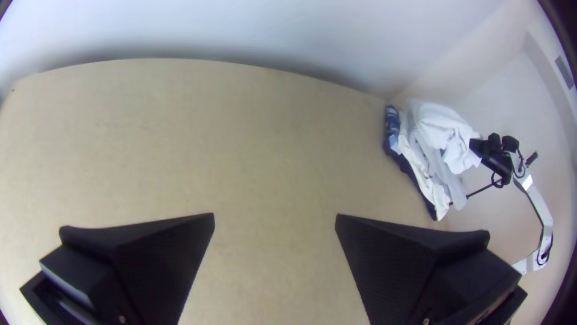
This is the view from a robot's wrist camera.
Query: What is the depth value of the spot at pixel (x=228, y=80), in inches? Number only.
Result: 13
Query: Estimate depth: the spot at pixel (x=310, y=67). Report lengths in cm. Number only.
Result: 65
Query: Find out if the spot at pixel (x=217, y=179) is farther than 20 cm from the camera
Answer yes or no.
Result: Yes
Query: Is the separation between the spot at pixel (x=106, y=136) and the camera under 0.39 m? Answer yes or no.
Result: Yes
